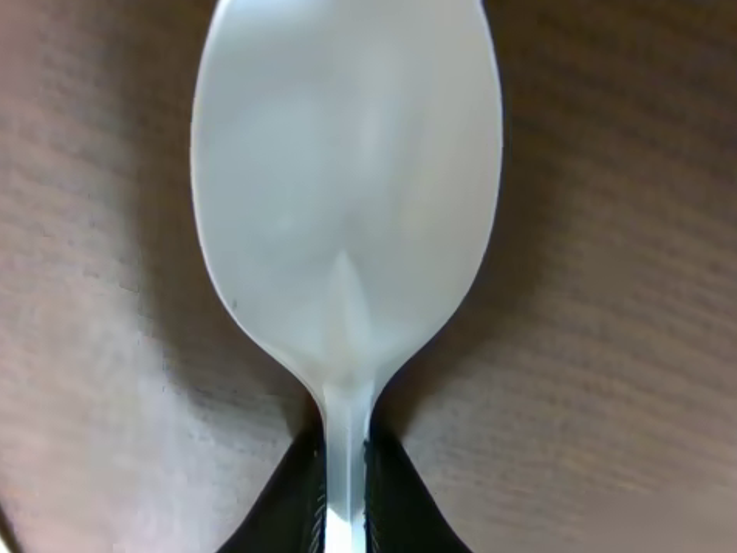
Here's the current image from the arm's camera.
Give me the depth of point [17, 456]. Around 0.095 m.
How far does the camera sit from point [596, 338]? About 0.089 m.
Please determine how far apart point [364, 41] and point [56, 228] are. ~0.053 m
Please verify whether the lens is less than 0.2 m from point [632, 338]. Yes
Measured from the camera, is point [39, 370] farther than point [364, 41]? Yes
